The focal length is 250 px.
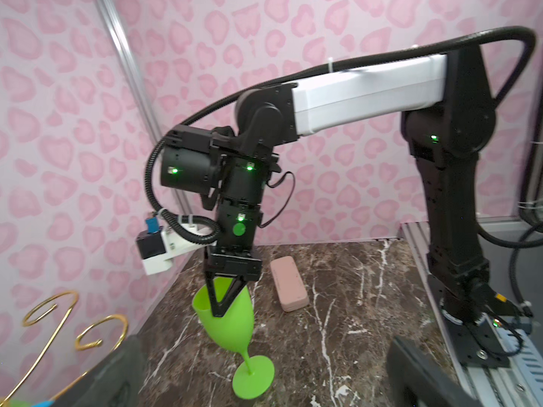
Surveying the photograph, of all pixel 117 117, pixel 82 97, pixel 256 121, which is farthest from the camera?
pixel 117 117

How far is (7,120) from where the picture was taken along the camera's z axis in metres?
0.474

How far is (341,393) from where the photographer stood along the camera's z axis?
0.443 metres

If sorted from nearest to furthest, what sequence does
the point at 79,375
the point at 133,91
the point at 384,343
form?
the point at 384,343
the point at 79,375
the point at 133,91

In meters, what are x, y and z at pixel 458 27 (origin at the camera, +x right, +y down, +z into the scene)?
(0.411, -0.364, 0.572)

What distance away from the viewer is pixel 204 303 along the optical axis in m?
0.390

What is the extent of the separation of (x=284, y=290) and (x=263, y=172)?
1.330 ft

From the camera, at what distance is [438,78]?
0.286 metres

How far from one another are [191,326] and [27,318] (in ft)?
1.065

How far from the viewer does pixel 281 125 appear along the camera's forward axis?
0.891 ft

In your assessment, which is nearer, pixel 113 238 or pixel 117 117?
pixel 113 238

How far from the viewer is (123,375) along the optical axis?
78 mm

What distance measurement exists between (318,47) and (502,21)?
383 mm

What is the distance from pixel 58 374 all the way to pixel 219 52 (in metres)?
0.801

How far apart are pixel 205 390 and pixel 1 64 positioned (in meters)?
0.716

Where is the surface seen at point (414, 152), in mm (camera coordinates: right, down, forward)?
(208, -70, 376)

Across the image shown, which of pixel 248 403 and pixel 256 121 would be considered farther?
pixel 248 403

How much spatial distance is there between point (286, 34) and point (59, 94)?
1.821 ft

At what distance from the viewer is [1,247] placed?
44.6 centimetres

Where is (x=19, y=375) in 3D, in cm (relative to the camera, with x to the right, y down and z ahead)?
(-46.7, 29.9, 45.0)

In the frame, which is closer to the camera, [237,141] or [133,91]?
[237,141]

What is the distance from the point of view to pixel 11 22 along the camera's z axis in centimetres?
49.3

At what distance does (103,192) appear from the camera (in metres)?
0.647
